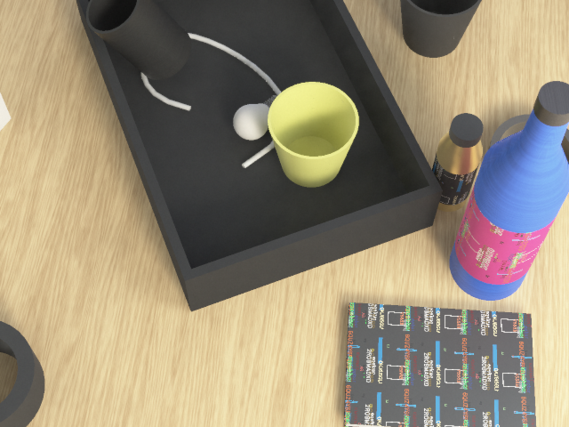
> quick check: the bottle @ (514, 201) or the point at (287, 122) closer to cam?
The bottle @ (514, 201) is nearer.
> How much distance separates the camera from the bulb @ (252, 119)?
Approximately 1080 millimeters.
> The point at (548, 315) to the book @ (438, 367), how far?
I get 129 millimeters.
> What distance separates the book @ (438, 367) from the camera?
The depth is 984 millimeters.
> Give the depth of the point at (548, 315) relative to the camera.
Around 1024 millimeters.
